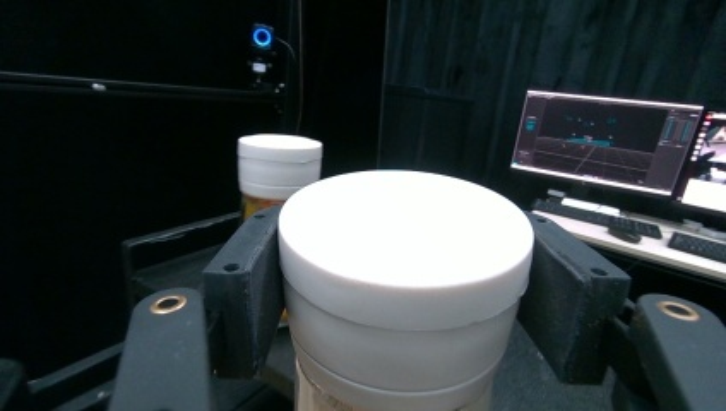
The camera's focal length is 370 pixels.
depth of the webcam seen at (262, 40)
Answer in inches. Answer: about 51.3 inches
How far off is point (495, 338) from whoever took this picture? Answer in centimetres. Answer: about 7.3 centimetres
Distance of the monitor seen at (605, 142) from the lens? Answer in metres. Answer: about 1.686 metres
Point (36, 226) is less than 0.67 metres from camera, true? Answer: no
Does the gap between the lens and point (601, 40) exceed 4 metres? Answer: no
